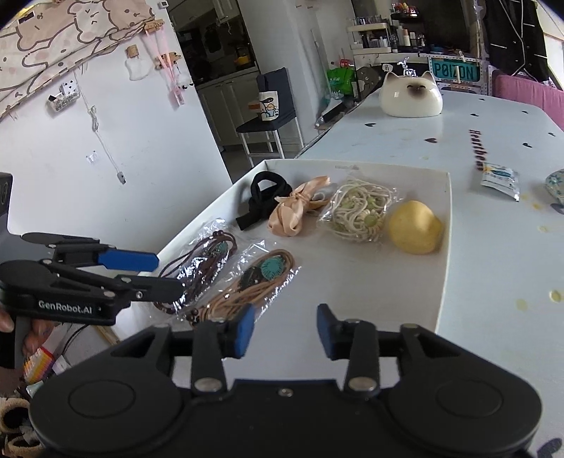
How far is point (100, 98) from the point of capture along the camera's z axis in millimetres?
762

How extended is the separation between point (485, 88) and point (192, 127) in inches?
75.45

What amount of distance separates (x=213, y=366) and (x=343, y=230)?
23.4 centimetres

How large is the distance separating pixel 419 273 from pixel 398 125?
0.46 meters

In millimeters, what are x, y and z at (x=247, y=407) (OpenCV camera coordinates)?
(-9, 36, 49)

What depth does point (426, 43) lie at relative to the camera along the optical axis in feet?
4.28

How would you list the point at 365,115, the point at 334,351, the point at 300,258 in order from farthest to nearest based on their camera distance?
the point at 365,115
the point at 300,258
the point at 334,351

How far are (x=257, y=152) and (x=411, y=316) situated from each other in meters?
2.56

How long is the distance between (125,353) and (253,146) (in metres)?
2.83

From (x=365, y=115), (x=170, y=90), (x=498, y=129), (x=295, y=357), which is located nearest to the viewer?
(x=295, y=357)

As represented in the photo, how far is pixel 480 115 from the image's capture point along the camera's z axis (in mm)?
517

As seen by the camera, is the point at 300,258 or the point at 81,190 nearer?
the point at 300,258

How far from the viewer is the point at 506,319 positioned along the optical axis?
0.540ft

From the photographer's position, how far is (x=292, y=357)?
0.20m

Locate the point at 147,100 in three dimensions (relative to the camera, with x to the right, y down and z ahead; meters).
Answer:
(-0.654, -0.673, 0.962)

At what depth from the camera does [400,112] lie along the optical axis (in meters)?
0.57

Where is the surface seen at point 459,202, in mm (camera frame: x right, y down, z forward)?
(228, -56, 293)

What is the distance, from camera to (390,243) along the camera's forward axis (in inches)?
10.37

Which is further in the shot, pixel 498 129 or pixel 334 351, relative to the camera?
pixel 498 129

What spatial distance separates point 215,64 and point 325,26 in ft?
4.86

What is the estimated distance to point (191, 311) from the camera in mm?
238

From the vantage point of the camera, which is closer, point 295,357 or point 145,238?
point 295,357

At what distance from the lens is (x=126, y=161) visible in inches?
38.19
